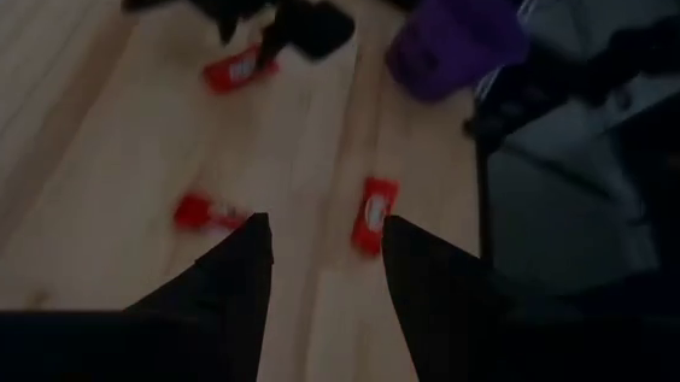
Relative to the gripper, how far over to the left or right is the red candy bar located at 381,189 (m)? Round it. Use signs: + is right.
0.08

State the up/down offset of the purple bucket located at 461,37 from the gripper's pointing line in the end effector's frame. I need it in m. Round it. Count up as positive.
0.05

How far is it, along the gripper's heading, from the fingertips to the red candy bar located at 381,189 (m)? Round it.
0.30

If the gripper were to line up with the purple bucket, would it shift left or right?
right

